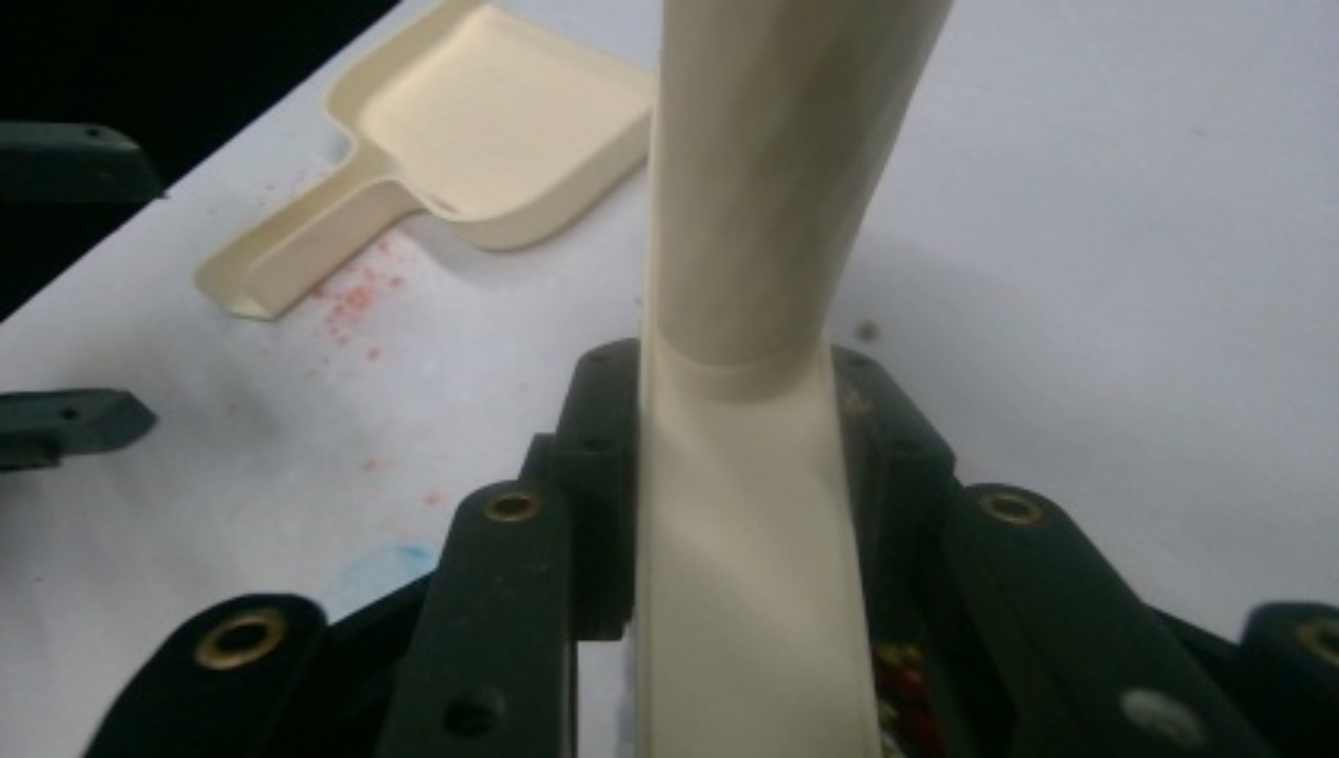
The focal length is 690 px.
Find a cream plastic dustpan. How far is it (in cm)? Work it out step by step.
Position in the image: (491, 118)
Edges: (229, 307), (592, 50)
Size in pixels = √((592 − 229)² + (307 − 50)²) = 445 px
True size ≈ 18.3 cm
Distance = focal length × true size / size in pixels = 690 × 18.3 / 445 = 28.4 cm
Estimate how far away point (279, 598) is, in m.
0.063
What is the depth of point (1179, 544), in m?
0.136
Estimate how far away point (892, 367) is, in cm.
17.6
